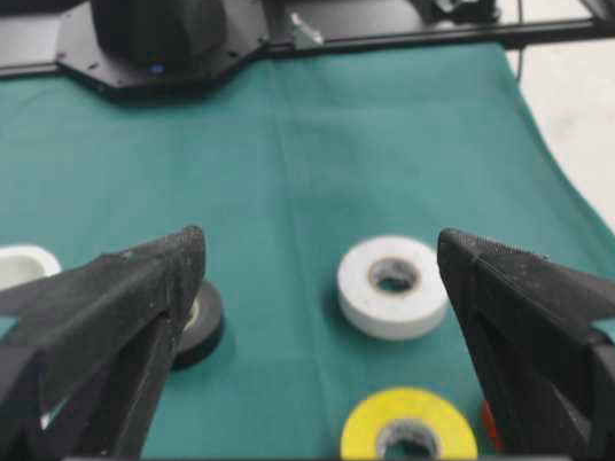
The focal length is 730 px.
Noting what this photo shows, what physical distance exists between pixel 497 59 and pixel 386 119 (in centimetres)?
16.0

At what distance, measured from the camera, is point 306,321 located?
488 mm

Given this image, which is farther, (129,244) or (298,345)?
(129,244)

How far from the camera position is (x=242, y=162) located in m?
0.608

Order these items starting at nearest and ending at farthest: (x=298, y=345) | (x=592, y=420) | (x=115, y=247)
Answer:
(x=592, y=420)
(x=298, y=345)
(x=115, y=247)

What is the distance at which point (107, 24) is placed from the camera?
67.0cm

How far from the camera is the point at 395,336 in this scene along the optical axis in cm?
47.4

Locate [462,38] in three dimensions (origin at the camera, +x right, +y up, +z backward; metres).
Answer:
(0.161, 0.199, -0.750)

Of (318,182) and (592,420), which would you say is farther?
(318,182)

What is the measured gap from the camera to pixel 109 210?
567 millimetres

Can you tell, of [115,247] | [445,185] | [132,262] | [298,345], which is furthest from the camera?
[445,185]

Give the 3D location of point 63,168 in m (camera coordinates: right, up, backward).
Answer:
(-0.201, 0.051, -0.603)

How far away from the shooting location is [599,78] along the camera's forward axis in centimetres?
219.8

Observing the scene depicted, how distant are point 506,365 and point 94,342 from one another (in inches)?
2.95

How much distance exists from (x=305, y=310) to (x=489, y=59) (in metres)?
0.374

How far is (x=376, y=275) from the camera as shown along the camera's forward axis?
0.504 metres

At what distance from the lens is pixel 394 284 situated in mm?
510

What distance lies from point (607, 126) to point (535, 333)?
2.086m

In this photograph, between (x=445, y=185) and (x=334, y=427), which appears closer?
(x=334, y=427)

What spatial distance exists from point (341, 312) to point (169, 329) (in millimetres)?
355

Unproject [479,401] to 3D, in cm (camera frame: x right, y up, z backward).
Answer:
(10.4, -10.4, -44.3)

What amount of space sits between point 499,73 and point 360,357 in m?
0.370

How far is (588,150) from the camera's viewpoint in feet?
6.319
